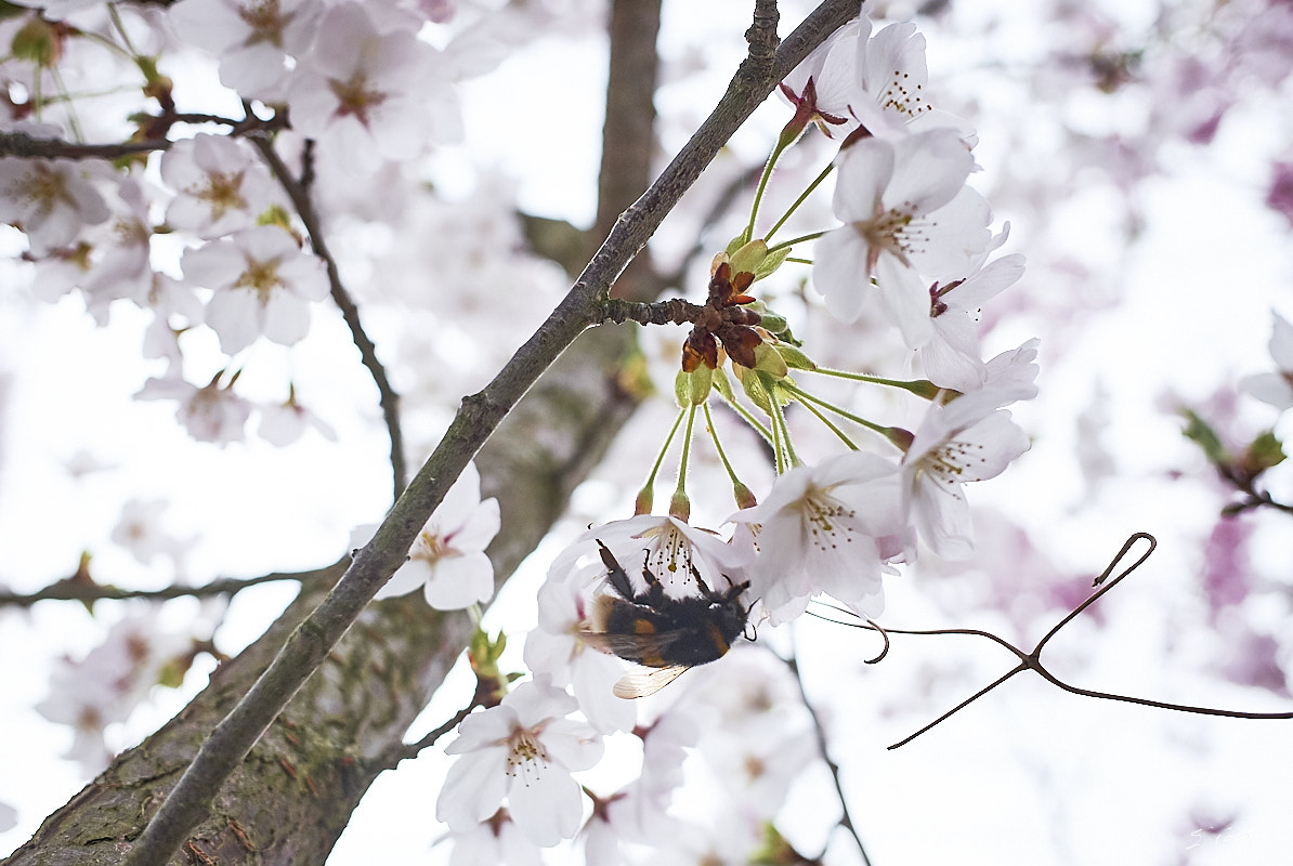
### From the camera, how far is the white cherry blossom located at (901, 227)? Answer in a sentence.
That's 13.0 cm.

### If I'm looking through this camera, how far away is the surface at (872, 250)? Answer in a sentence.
It's about 12.8 cm away.

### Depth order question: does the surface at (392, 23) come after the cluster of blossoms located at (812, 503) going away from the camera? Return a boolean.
true

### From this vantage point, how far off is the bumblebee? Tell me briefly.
Roughly 13.1 cm.

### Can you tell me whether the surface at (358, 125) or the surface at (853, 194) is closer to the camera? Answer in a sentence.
The surface at (853, 194) is nearer the lens.

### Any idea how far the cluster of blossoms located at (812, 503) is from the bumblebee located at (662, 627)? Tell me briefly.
Around 2.4 cm, point to point.

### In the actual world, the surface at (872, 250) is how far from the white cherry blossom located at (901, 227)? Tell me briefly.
About 0.6 cm.

